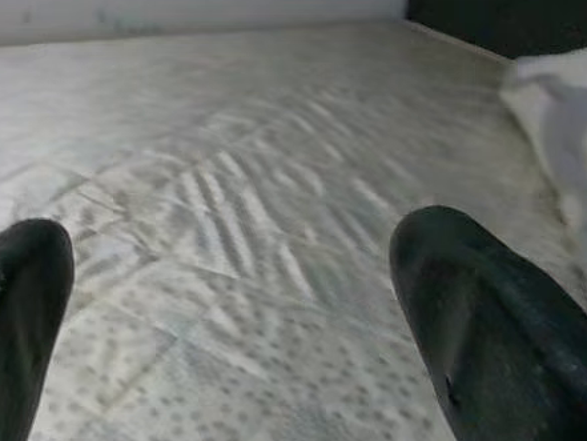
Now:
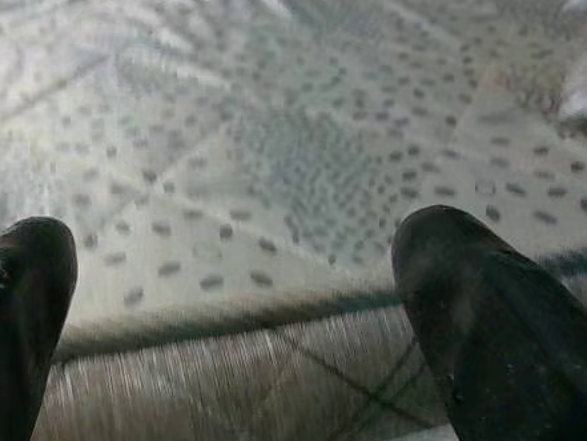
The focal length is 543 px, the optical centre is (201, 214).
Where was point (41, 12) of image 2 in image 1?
[121, 276]
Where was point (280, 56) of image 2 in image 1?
[303, 344]
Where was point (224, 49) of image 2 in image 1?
[262, 335]
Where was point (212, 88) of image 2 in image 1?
[255, 381]
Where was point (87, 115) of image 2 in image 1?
[168, 406]
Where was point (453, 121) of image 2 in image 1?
[428, 424]
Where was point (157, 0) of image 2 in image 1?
[209, 269]
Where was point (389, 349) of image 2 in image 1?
out of view
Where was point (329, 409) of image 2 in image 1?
out of view
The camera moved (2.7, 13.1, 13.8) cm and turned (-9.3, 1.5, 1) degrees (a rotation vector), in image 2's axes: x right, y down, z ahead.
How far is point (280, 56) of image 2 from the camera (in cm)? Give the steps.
Same point in image 1: (303, 344)
Lens distortion: small
With the camera's turn undone = (303, 344) rotated by (9.3, -1.5, -1) degrees = (287, 252)
Disparity in y = 252 − 56 = 196 px
Pixels from centre = 252 − 214 = 38 px
Depth = (focal length × move down − pixels from centre × move ahead) / disparity = (543 × 13.1 − 38 × 13.8) / 196 = (7113.3 − 524.4) / 196 = 6588.9 / 196 = 33.6 cm
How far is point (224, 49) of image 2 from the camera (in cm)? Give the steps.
Same point in image 1: (262, 335)
Lens distortion: small
With the camera's turn undone = (262, 335) rotated by (9.3, -1.5, -1) degrees = (248, 244)
Disparity in y = 244 − 49 = 195 px
Pixels from centre = 244 − 214 = 30 px
Depth = (focal length × move down − pixels from centre × move ahead) / disparity = (543 × 13.1 − 30 × 13.8) / 195 = (7113.3 − 414) / 195 = 6699.3 / 195 = 34.4 cm
